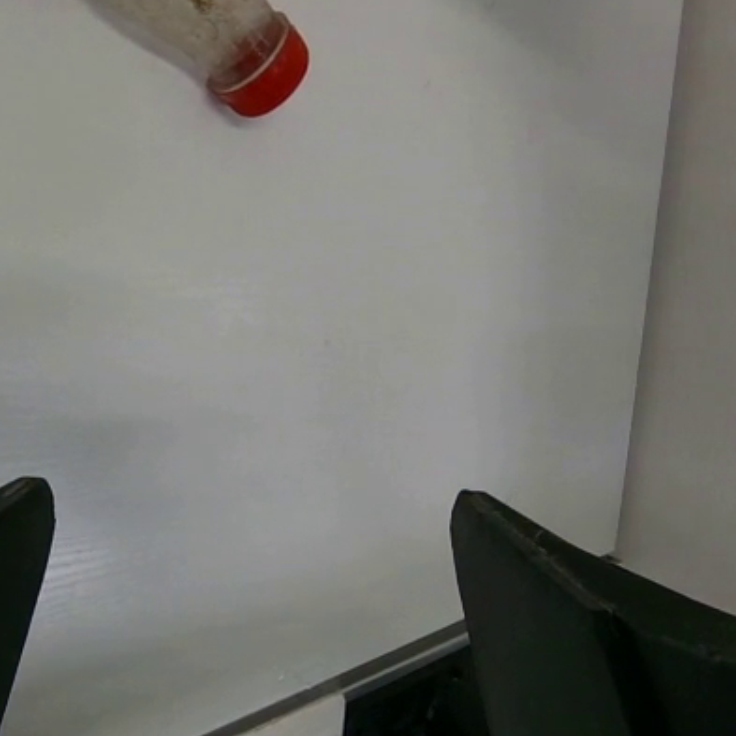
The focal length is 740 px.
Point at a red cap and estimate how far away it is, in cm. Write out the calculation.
Pixel: (274, 81)
Endpoints: (231, 108), (305, 45)
Apparent size = √((305 - 231)² + (108 - 45)²) = 97 px
Real size ≈ 3.8 cm
Depth = focal length × real size / apparent size = 740 × 3.8 / 97 = 29.0 cm
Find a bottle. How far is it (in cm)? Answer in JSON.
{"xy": [212, 12], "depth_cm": 26.3}
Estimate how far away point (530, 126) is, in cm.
49.2
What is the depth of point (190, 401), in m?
0.328
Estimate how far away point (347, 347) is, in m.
0.395
